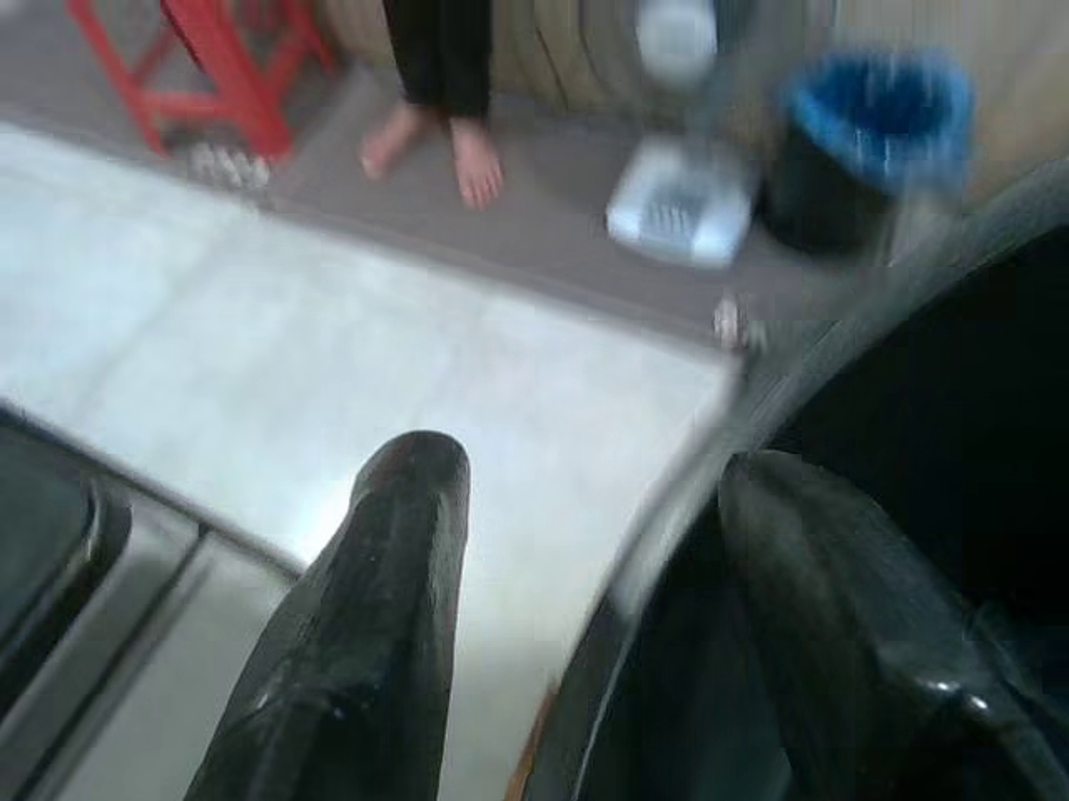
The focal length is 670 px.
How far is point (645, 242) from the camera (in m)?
1.08
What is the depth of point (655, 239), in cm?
107.4
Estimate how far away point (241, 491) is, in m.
0.95
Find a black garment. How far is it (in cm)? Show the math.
Location: (440, 37)
Endpoints: (396, 59), (488, 59)
Size in pixels = 488 - 396 = 92 px
Actual size ≈ 14.6 cm
Depth = focal length × actual size / size in pixels = 670 × 14.6 / 92 = 106.3 cm
